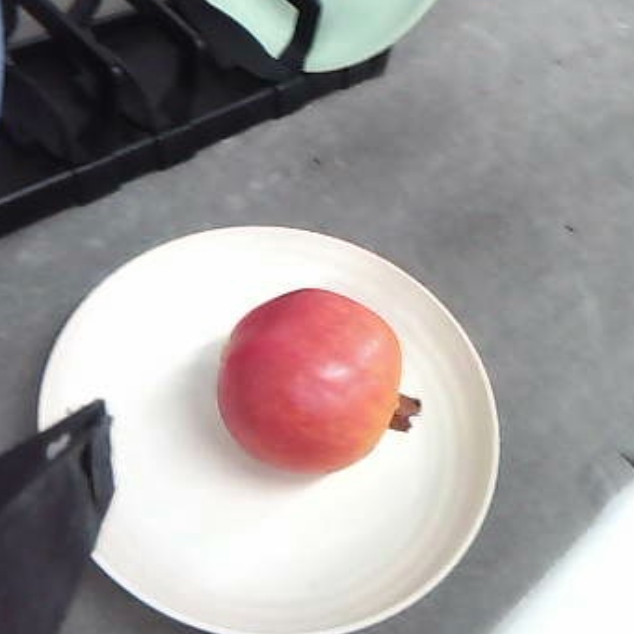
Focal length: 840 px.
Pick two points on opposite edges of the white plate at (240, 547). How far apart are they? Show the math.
Physical size ≈ 20.2 cm
Edge pixels: (196, 234), (356, 628)
Size in pixels = sqrt((356 - 196)^2 + (628 - 234)^2) = 425 px
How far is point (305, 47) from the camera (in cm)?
52.8
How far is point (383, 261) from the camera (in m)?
0.453
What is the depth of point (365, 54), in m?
0.535
